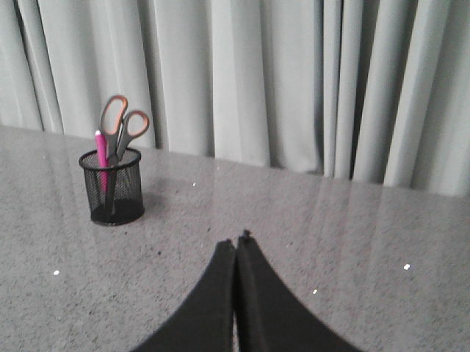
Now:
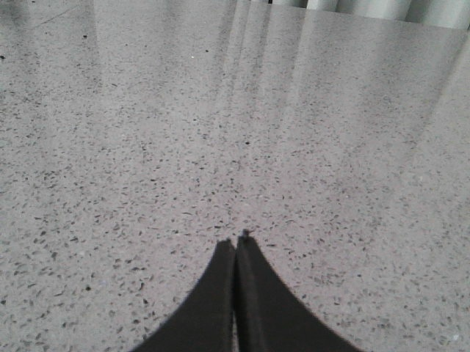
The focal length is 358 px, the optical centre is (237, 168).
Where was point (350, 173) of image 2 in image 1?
out of view
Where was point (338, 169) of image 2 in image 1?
out of view
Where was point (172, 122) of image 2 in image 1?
hidden
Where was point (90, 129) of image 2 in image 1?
hidden
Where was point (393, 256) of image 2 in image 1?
out of view
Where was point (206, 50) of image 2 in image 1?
[292, 242]
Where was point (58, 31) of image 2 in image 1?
[192, 223]
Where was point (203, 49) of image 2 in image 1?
[289, 240]
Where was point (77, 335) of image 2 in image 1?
out of view
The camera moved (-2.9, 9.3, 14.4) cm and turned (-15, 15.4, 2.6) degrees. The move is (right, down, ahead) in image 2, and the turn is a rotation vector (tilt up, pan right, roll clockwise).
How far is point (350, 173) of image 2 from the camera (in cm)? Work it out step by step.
Match in image 1: out of view, so can't triangulate
Estimated depth ≈ 23.4 cm
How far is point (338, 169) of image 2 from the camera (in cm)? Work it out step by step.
Match in image 1: out of view, so can't triangulate
Estimated depth ≈ 23.6 cm
